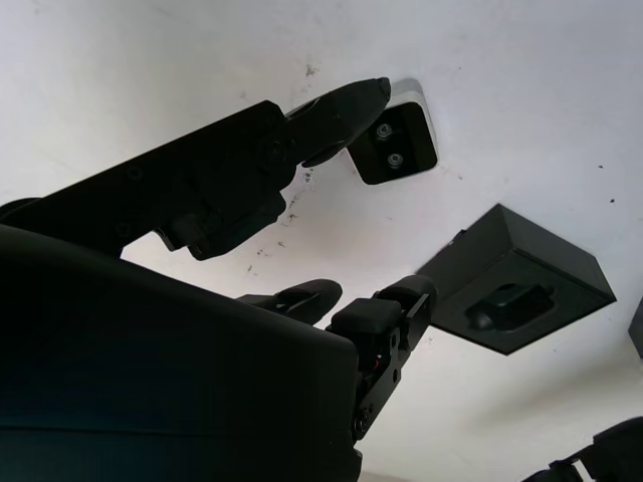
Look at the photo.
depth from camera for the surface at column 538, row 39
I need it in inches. 6.7 in
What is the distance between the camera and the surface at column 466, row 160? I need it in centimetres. 21.7 cm
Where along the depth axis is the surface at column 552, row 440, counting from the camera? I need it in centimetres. 48.6 cm
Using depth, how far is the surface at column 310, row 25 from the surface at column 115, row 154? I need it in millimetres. 146 mm
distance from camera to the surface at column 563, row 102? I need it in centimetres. 18.8 cm
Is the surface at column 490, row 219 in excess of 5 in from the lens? yes
